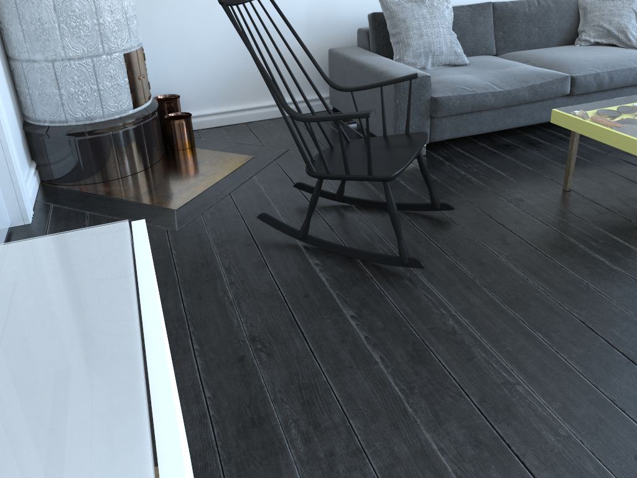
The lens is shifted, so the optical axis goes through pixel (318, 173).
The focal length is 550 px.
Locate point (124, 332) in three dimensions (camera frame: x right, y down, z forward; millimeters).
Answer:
(-3272, 2665, 9221)

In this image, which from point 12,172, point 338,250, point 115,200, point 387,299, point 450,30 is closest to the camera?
point 387,299

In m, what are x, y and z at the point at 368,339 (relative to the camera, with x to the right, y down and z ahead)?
(0.16, 0.53, 1.76)

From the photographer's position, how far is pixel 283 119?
12.9 feet

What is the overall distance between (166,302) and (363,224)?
92 cm

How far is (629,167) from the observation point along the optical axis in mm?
2911

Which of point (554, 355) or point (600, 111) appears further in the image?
point (600, 111)

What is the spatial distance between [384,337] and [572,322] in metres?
0.62

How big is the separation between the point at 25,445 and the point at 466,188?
832cm

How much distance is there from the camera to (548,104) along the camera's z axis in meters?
3.35

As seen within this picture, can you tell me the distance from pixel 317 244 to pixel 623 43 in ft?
9.81

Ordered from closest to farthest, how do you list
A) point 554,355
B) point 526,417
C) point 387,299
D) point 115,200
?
point 526,417, point 554,355, point 387,299, point 115,200

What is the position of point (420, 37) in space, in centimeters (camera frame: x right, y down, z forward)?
(63, -85, 340)

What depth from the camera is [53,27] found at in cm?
270

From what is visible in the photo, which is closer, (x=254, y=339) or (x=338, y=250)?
(x=254, y=339)

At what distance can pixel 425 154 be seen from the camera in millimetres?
3180

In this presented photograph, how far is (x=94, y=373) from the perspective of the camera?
883 centimetres

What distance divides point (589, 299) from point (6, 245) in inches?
375

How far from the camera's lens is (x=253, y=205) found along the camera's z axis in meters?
2.69

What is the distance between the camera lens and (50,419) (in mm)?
8348

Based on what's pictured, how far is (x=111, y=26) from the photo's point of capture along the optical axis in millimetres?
2843

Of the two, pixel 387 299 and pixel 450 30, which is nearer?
pixel 387 299

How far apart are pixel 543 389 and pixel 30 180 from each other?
99.8 inches
